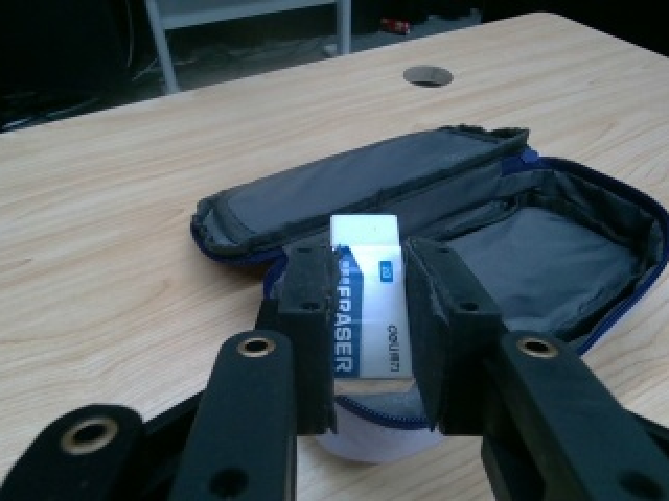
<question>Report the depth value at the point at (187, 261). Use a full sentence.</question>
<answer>The point at (187, 261) sits 28.1 cm from the camera.</answer>
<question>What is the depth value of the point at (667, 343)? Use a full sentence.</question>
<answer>The range from the camera to the point at (667, 343) is 24.0 cm.</answer>
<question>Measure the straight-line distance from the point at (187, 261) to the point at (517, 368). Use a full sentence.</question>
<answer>The segment joining the point at (187, 261) and the point at (517, 368) has a length of 24.5 cm.</answer>
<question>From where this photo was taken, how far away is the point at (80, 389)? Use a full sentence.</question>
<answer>Looking through the camera, the point at (80, 389) is about 21.9 cm away.</answer>
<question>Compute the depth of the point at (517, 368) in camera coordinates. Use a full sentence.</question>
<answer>Seen from the camera, the point at (517, 368) lies at a depth of 6.6 cm.</answer>
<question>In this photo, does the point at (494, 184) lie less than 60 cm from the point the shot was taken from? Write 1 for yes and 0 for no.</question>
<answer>1</answer>
